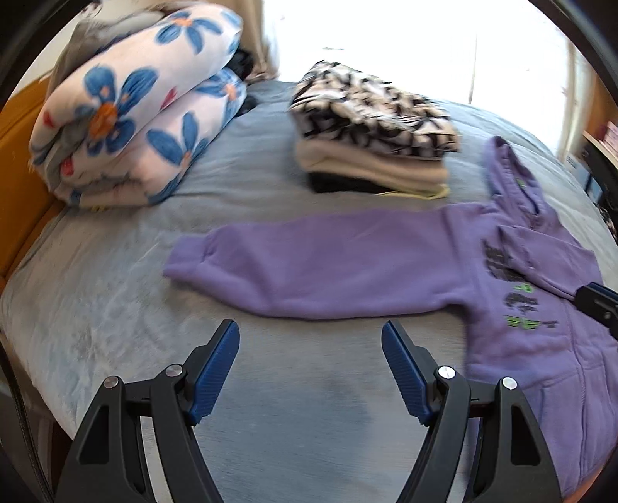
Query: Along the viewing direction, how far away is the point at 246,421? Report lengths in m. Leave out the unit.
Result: 0.181
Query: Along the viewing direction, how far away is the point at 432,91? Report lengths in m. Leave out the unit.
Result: 0.880
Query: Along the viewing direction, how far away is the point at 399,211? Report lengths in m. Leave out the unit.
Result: 0.355
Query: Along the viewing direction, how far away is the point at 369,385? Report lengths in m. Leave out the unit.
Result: 0.203
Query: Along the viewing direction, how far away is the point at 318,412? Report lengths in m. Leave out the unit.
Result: 0.187
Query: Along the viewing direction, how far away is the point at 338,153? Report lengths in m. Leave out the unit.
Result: 0.353
